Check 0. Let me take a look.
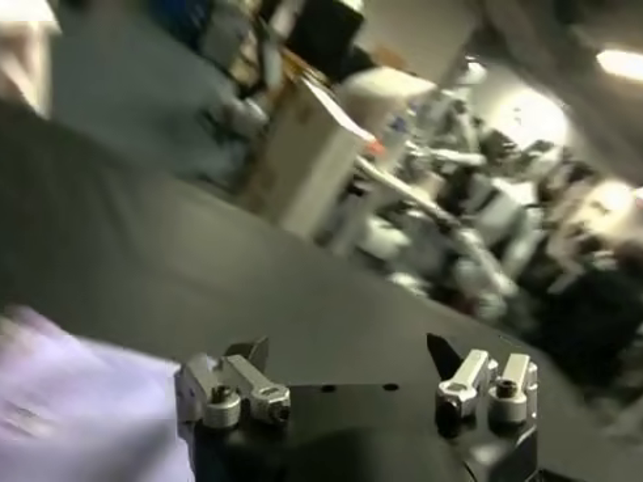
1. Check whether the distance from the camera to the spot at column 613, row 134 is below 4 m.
No.
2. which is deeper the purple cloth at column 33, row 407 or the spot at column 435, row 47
The spot at column 435, row 47.
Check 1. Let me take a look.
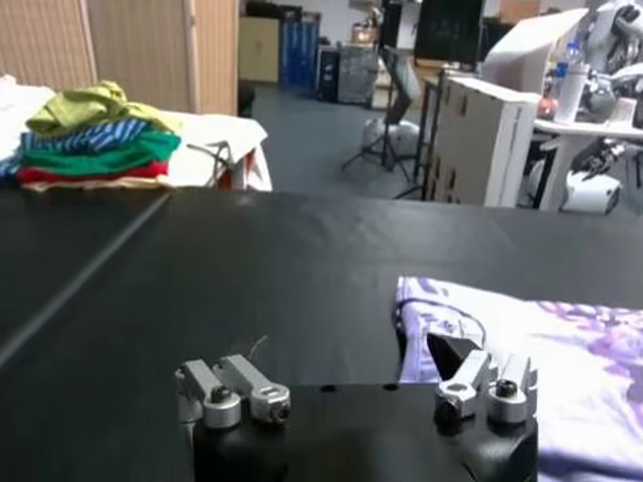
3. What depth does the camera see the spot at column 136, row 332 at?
About 0.40 m.
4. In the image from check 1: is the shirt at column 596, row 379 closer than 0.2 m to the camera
No.
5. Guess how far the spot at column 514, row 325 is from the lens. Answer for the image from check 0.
About 3.67 m.
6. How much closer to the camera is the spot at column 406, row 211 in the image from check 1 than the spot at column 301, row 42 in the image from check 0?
1.39 m.
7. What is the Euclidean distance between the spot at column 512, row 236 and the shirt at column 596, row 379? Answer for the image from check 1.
About 0.33 m.
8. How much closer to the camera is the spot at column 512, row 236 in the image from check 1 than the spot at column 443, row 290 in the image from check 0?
1.77 m.
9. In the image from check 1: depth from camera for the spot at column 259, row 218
About 0.64 m.
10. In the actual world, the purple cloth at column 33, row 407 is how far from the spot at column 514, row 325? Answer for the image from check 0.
About 3.94 m.
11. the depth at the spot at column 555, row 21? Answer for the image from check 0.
About 5.13 m.
